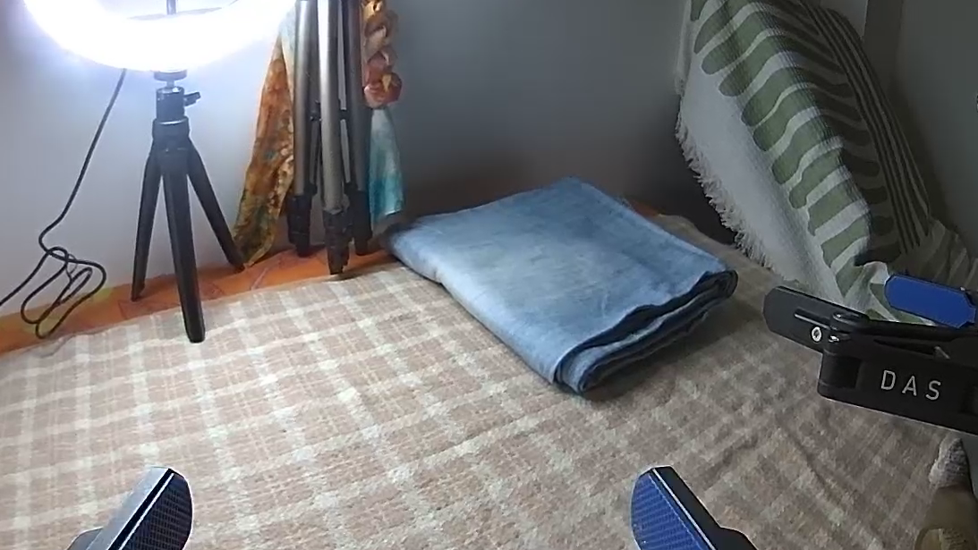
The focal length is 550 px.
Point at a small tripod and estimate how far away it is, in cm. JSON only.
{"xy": [330, 102], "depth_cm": 43.9}
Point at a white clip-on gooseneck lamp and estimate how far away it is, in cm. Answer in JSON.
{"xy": [165, 46], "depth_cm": 32.6}
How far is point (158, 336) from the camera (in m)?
0.404
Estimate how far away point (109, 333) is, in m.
0.407
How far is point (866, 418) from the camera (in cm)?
32.9
